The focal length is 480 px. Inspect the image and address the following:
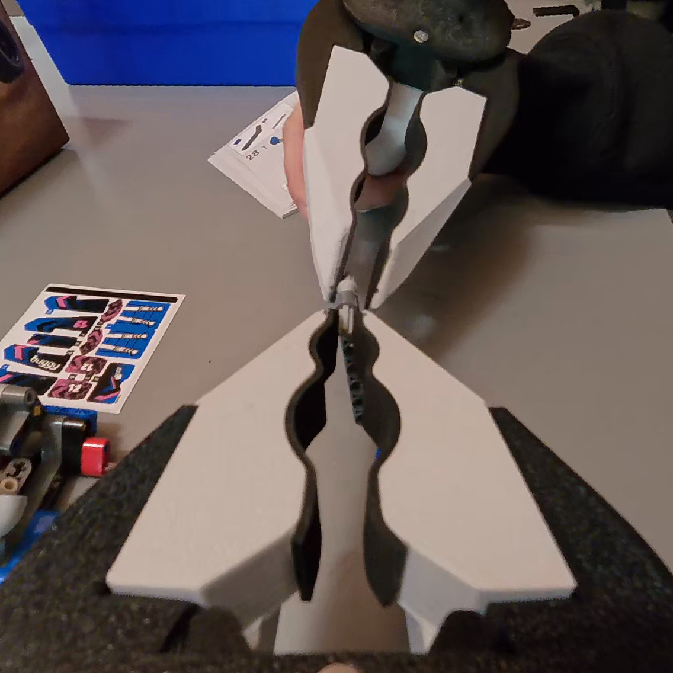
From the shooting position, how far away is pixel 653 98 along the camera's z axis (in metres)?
0.27

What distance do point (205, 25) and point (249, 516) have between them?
1.532 feet

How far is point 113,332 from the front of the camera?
25.2 centimetres

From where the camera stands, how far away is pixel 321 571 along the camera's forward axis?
16.3 cm

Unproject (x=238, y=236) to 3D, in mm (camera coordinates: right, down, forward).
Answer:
(-61, -61, 303)

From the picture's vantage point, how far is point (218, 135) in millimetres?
400

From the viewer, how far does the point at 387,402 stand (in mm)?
98

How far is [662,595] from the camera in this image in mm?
61

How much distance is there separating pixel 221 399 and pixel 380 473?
3.8 centimetres

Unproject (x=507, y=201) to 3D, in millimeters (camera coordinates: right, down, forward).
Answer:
(109, -85, 309)

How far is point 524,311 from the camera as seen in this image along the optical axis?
9.54 inches

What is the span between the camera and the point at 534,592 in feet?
0.20

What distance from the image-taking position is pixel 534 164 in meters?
0.30

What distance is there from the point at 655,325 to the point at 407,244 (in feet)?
0.47

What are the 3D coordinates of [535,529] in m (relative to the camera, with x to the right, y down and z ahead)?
(0.030, 0.029, 0.070)
